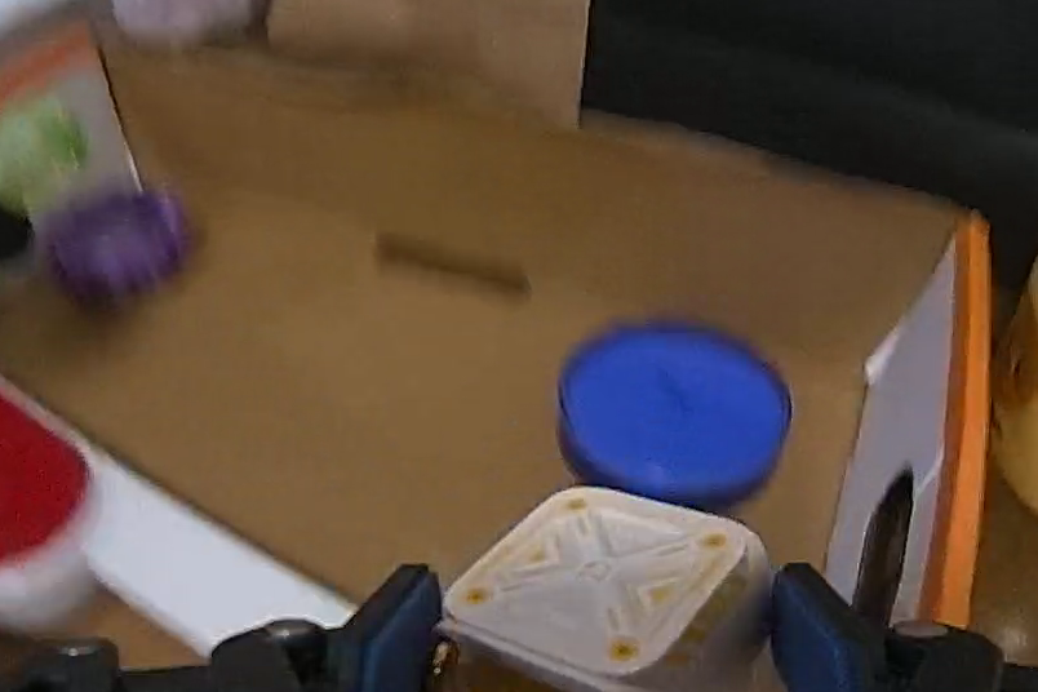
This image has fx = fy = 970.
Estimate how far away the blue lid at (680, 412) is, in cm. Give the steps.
Real span ≈ 6.6 cm
Endpoints: (558, 385), (786, 436)
Span in the image = √((786 − 558)² + (436 − 385)²) = 234 px
Distance = focal length × real span ÷ span in the image = 970 × 6.6 ÷ 234 = 27.4 cm
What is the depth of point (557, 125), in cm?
28.8
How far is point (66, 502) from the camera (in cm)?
20.6
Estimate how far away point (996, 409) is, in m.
0.284
